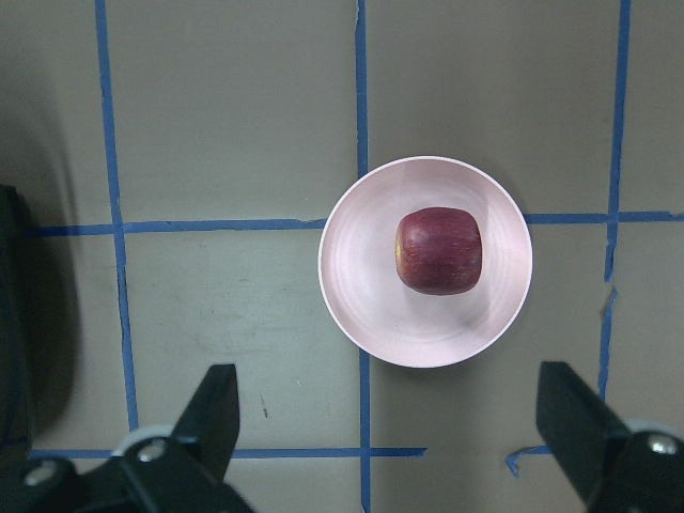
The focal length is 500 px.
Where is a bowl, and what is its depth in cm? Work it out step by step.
Position in the image: (409, 328)
Endpoints: (319, 261), (531, 261)
Apparent size = 531 − 319 = 212 px
Actual size ≈ 19.7 cm
Distance = focal length × actual size ÷ apparent size = 500 × 19.7 ÷ 212 = 46.5 cm
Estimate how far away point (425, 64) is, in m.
0.464
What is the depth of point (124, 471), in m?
0.094
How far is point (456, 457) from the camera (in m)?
0.518
